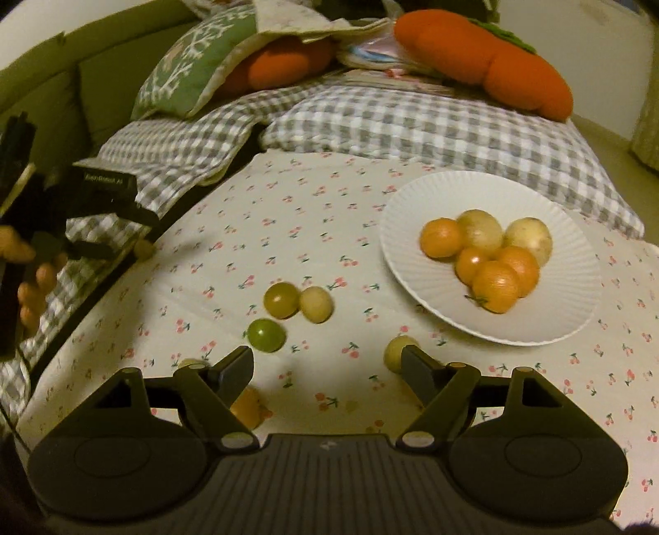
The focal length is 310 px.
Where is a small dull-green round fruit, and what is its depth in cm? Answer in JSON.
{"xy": [266, 335], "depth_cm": 22.9}
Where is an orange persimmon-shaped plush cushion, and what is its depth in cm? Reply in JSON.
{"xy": [440, 38], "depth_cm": 35.1}
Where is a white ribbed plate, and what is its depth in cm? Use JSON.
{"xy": [561, 305], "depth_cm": 19.6}
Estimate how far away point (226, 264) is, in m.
0.314
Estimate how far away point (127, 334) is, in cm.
26.6
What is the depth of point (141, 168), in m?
0.404
